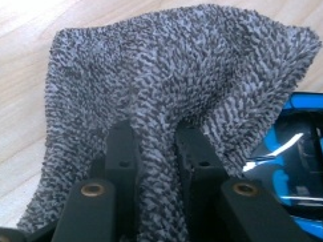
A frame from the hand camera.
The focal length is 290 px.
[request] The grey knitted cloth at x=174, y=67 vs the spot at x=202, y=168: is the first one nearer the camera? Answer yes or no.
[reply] No.
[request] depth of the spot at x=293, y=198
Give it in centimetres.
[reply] ~11.4 cm.
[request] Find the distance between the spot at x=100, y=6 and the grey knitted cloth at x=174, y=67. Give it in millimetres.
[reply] ~96 mm.
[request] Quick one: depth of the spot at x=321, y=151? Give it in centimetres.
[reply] ~11.8 cm.
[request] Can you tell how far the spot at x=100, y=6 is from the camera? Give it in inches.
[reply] ~6.6 in.
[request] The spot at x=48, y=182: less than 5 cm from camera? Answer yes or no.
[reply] No.
